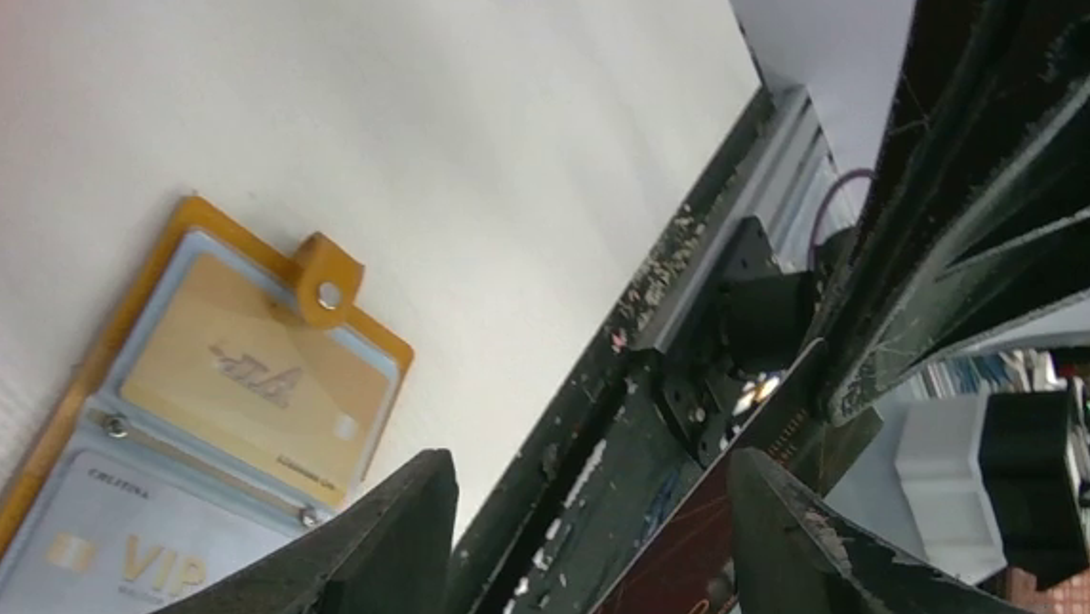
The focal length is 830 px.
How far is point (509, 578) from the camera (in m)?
0.374
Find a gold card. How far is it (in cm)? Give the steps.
Location: (252, 378)
Edge pixels: (159, 321), (374, 440)
Apparent size = √((374 − 159)² + (440 − 321)²) = 246 px
Actual size ≈ 8.6 cm
Distance = focal length × actual size / apparent size = 830 × 8.6 / 246 = 29.0 cm
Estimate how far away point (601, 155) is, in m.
0.471
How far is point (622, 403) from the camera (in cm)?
45.5
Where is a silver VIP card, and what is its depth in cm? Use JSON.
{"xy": [124, 544], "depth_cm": 23.6}
